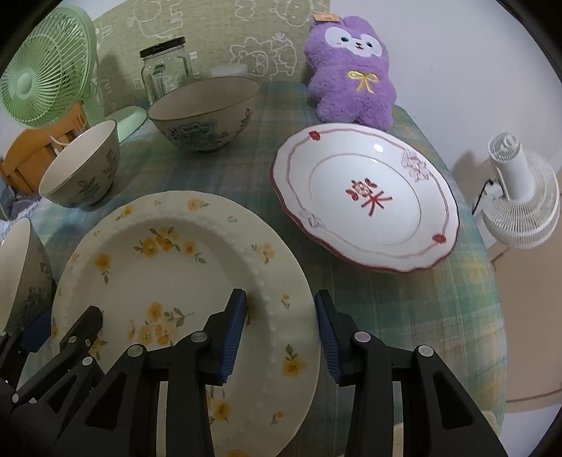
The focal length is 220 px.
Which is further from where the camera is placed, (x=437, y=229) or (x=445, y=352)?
(x=437, y=229)

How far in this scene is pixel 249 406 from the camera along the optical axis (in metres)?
0.08

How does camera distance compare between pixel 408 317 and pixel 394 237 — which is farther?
pixel 394 237

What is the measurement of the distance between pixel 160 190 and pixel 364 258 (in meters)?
0.20

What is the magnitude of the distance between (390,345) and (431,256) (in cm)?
6.9

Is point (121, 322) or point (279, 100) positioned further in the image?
point (279, 100)

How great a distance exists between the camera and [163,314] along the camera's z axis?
12.8cm

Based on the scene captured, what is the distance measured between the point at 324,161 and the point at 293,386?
19.5cm

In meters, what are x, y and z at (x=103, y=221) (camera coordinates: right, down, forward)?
(-0.144, -0.016, 0.134)

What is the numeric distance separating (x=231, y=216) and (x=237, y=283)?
43 millimetres

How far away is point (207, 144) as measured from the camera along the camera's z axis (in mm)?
192

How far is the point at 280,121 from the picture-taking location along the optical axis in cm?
26.6

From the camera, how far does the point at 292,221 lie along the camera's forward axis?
0.18 meters

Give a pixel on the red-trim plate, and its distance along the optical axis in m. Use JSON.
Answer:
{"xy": [365, 197], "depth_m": 0.187}

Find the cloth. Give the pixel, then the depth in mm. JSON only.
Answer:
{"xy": [404, 316], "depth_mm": 136}

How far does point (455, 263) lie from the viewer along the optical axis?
15.7 centimetres

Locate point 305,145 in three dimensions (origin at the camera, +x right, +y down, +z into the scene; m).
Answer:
(0.025, -0.092, 0.193)

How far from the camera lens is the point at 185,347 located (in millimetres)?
67

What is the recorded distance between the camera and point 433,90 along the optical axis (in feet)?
0.95
